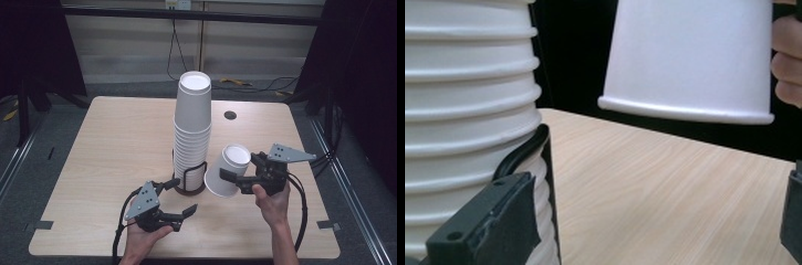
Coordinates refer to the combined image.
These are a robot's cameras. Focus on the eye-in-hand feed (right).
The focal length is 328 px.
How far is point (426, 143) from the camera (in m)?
0.117
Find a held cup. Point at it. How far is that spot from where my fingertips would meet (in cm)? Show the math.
Where the fingertips would meet: pixel (655, 190), depth ≈ 11.4 cm
Held cup: pixel (688, 48), depth ≈ 13.2 cm
Ahead = object depth - fingertip depth = 13.2 - 11.4 = 1.8 cm
Right of the fingertips ≈ 1.5 cm
Down from the fingertips ≈ -5.6 cm
Straight-line distance = sqrt(ahead^2 + right^2 + down^2) = sqrt(1.8^2 + 1.5^2 + (-5.6)^2) = 6.1 cm
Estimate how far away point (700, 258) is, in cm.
27.5
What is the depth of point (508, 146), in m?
0.137
